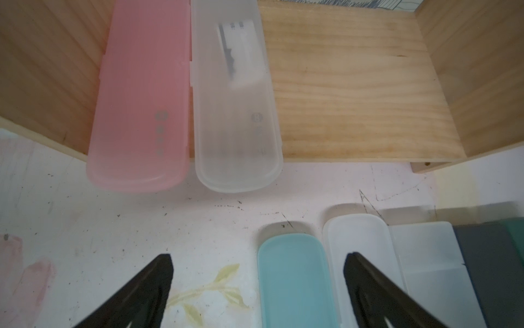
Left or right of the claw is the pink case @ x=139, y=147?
Confirmed: left.

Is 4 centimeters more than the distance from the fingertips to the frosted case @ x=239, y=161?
No

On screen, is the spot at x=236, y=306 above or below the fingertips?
In the shot, the spot at x=236, y=306 is below the fingertips.

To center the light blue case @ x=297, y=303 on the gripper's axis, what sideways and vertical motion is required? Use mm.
Move 39 millimeters to the right and 116 millimeters down.

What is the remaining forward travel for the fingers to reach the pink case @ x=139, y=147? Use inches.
Estimated 2.9 inches.

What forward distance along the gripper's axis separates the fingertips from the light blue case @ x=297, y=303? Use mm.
About 41 millimeters along the axis.

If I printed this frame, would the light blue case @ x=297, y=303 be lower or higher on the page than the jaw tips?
In the frame, the light blue case @ x=297, y=303 appears lower than the jaw tips.

